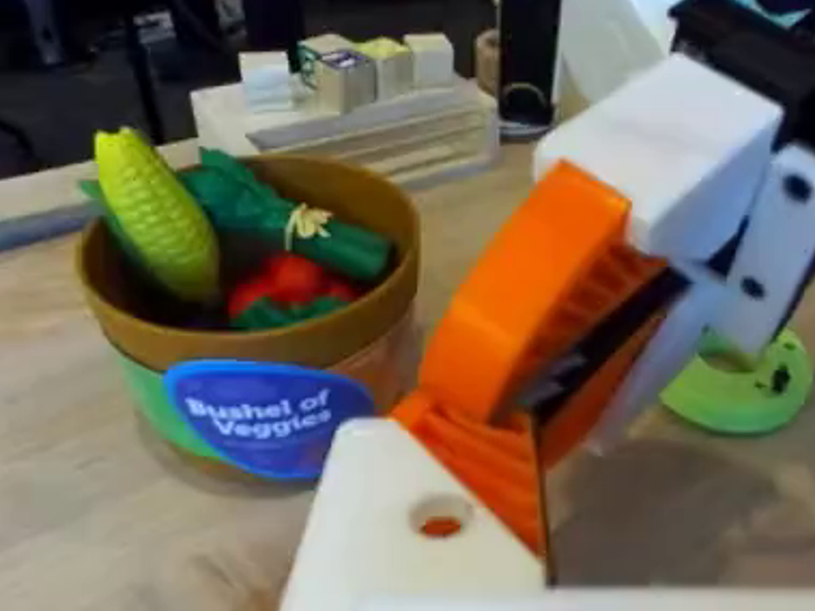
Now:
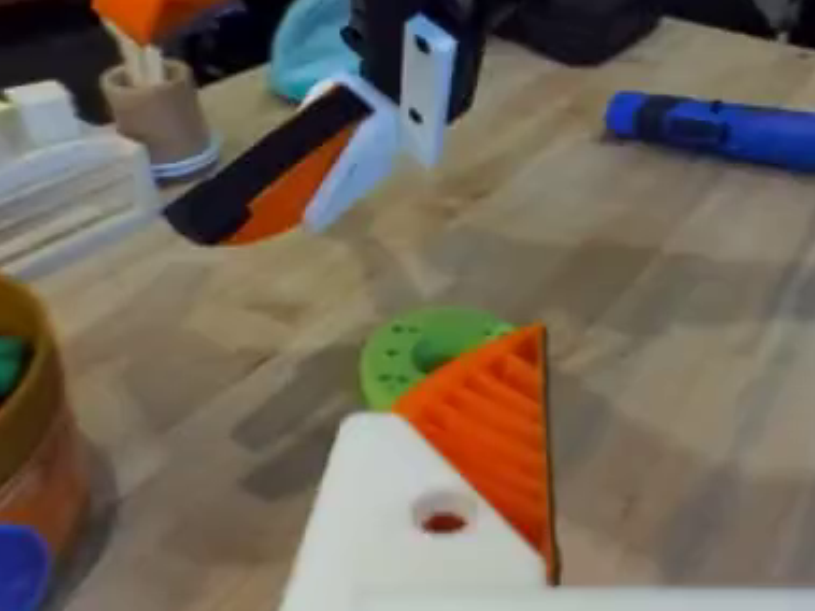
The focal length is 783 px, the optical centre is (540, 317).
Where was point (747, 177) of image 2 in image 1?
out of view
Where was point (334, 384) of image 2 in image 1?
hidden
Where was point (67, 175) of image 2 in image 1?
[435, 116]
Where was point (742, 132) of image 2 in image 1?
out of view
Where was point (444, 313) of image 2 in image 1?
hidden
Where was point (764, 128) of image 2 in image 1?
out of view
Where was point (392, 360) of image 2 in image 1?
hidden
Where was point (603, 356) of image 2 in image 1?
out of view
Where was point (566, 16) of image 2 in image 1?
out of view
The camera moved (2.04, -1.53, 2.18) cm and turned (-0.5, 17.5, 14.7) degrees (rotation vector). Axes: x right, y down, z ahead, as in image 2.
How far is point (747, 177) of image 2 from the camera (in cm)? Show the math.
In image 1: out of view, so can't triangulate
Estimated depth ≈ 63.5 cm
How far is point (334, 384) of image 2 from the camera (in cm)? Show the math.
In image 1: hidden, so can't triangulate
Estimated depth ≈ 41.3 cm
